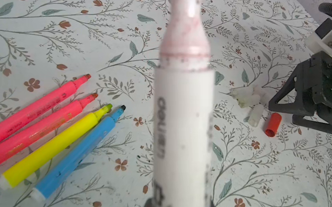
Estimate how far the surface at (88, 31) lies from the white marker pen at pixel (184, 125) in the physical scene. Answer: 33.3 centimetres.
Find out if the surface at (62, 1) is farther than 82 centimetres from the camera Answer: No.
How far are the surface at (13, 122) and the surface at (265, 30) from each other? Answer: 49.7 centimetres.
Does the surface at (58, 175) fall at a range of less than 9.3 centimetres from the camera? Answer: No.
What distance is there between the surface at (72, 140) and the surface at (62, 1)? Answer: 22.2 centimetres.
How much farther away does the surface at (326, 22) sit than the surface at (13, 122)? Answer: 7.0 centimetres.
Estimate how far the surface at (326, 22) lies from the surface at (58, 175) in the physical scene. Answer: 38.4 centimetres.
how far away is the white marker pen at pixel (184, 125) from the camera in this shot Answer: 5.3 centimetres.
